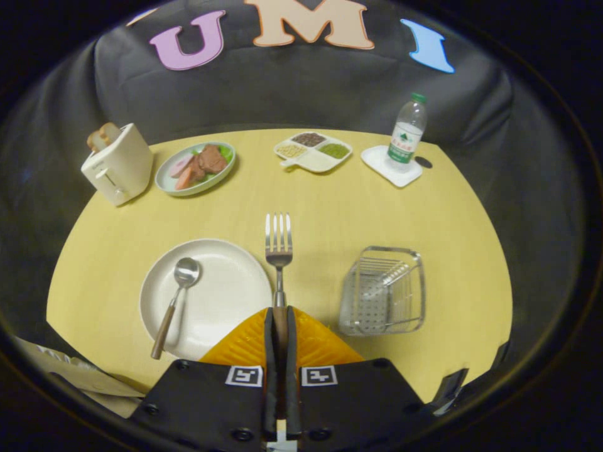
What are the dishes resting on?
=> Table
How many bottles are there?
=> There is one bottle.
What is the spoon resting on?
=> The spoon is resting on a round white plate.
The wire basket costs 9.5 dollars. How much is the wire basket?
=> 9.5 dollars
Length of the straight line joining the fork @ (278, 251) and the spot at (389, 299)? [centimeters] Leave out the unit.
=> 22.7
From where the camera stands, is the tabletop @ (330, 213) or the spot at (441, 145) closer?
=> tabletop @ (330, 213)
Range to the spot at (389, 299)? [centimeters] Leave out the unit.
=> 28.1
